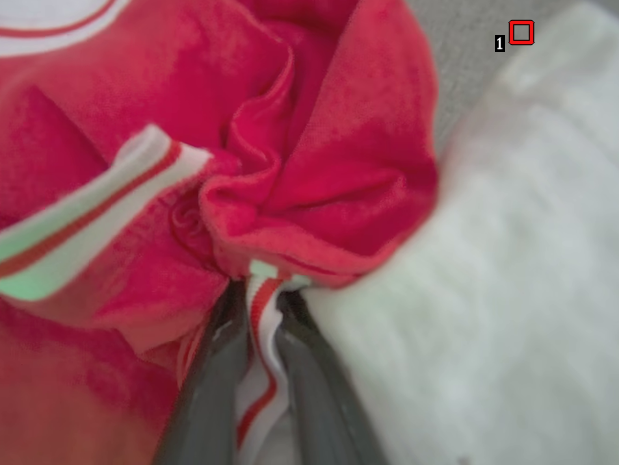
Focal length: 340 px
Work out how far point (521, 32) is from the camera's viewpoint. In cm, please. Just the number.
13.4
